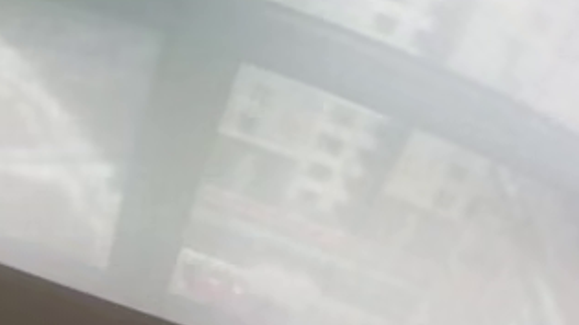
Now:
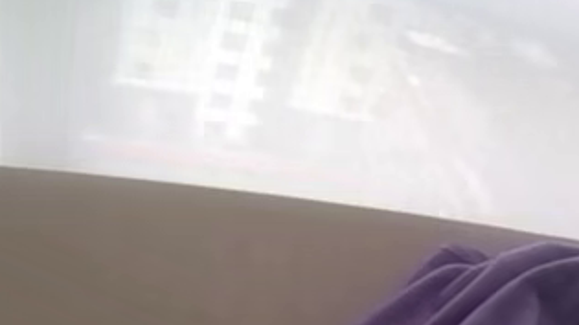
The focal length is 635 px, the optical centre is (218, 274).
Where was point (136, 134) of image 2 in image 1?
[251, 264]
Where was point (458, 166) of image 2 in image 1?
out of view
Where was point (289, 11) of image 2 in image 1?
[429, 180]
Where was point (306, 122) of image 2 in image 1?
[419, 286]
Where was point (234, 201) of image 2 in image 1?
out of view
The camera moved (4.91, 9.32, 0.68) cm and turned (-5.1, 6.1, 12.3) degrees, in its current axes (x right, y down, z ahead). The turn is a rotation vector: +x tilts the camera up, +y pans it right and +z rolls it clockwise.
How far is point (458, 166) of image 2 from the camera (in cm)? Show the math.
Match in image 1: out of view, so can't triangulate
Depth ≈ 81.6 cm
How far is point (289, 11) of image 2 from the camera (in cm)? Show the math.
Match in image 1: (429, 180)
Lens distortion: too large to triangulate
Depth ≈ 67.2 cm
